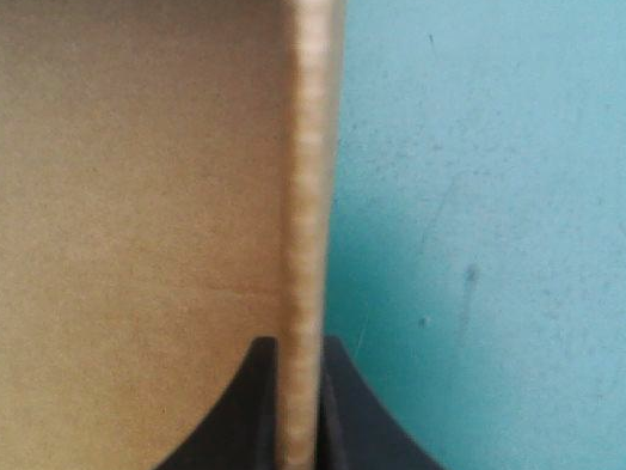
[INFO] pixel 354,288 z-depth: 34.2 cm
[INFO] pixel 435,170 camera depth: 34.2 cm
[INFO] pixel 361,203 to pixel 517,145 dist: 9.2 cm
